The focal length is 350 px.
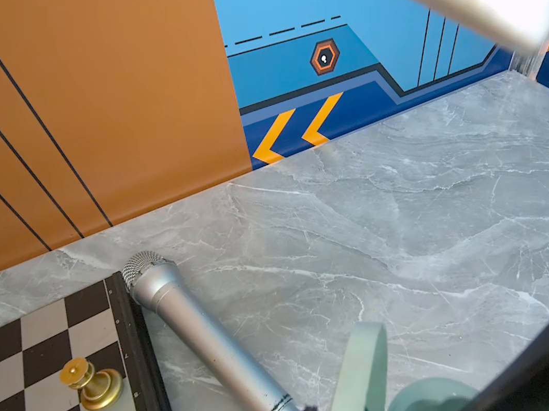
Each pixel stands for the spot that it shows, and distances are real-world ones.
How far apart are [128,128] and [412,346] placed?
0.389 m

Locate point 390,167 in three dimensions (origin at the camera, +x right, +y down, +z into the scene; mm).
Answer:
(170, -51, 489)

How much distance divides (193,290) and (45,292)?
0.526ft

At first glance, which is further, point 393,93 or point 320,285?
point 393,93

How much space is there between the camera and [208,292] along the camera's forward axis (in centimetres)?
39.3

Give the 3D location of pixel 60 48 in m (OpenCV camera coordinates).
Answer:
(-0.196, -0.138, 0.381)

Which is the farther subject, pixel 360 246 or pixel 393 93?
pixel 393 93

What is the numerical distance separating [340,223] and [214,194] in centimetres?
17.8

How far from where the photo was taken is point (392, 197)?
44.8cm

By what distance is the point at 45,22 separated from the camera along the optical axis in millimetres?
366

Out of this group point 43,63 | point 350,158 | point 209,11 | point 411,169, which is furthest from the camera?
point 350,158

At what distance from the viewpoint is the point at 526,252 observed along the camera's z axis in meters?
0.360

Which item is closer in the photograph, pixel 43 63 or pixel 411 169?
pixel 43 63

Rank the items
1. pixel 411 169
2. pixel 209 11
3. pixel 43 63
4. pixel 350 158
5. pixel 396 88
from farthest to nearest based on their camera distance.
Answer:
1. pixel 396 88
2. pixel 350 158
3. pixel 411 169
4. pixel 209 11
5. pixel 43 63

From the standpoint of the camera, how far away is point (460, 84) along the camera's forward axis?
0.645m

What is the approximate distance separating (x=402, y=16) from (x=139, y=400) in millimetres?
549

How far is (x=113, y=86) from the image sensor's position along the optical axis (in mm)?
417

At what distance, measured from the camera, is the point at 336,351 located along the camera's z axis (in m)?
0.323

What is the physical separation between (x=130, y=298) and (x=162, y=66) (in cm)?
23.6

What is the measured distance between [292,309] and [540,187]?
0.369 metres

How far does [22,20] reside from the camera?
36.0 cm

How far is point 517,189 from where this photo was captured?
1.395ft

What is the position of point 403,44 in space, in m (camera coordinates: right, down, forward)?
(0.205, -0.237, 0.536)
